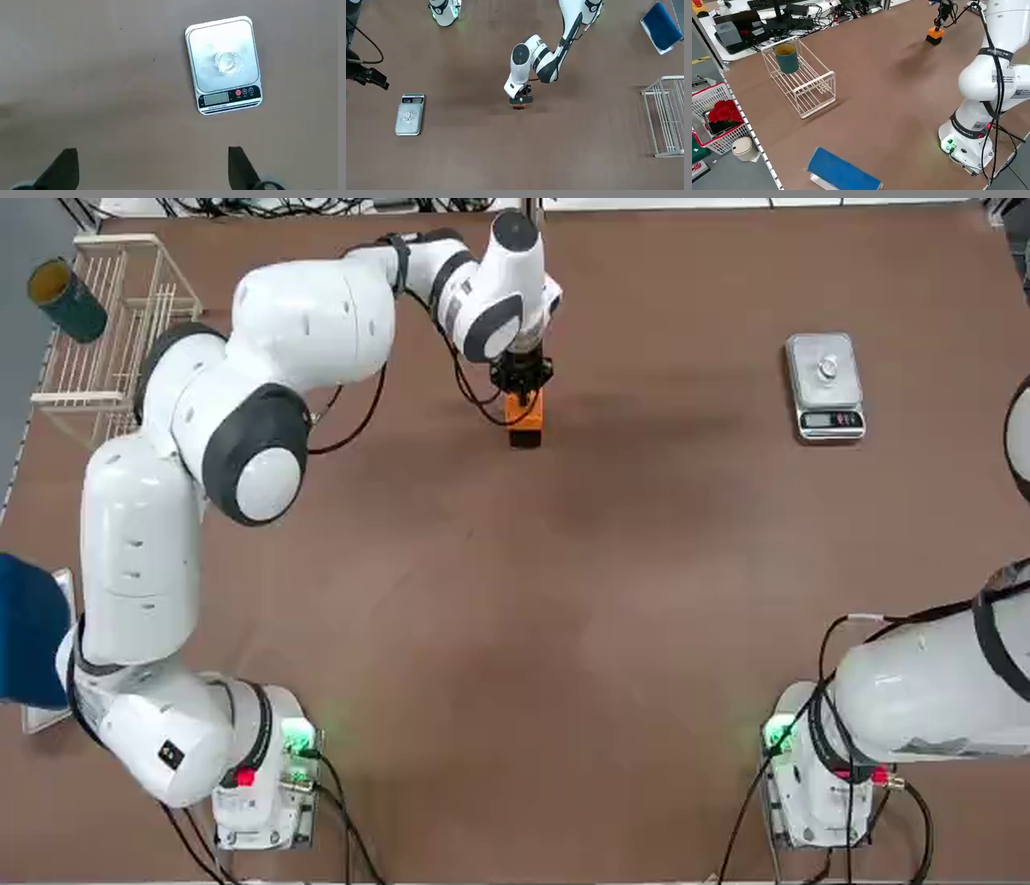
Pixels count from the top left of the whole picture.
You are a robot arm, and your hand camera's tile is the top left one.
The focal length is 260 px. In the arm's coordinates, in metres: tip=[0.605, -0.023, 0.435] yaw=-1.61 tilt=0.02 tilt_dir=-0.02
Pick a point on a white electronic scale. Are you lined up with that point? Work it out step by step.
White electronic scale: pixel (222, 63)
Spot straight below the gripper: (166, 65)
Offset right in the picture ~ 0.122 m
Offset up in the picture ~ 0.007 m
Picture right, in the arm's axes = (cos(yaw), sin(yaw)) = (cos(-1.61), sin(-1.61)) = (-0.039, -0.999)
Picture up, in the arm's axes = (-sin(yaw), cos(yaw)) = (0.999, -0.039)
Move = offset right * picture right + offset up * picture up = 0.122 * (-0.039, -0.999) + 0.007 * (0.999, -0.039) = (0.002, -0.122) m
Goal = tip + move = (0.605, -0.023) + (0.002, -0.122) = (0.607, -0.145) m
Length of the move = sqrt(0.002**2 + (-0.122)**2) = 0.122 m
Lined up (within 0.02 m)? 0.122 >= 0.02, so no
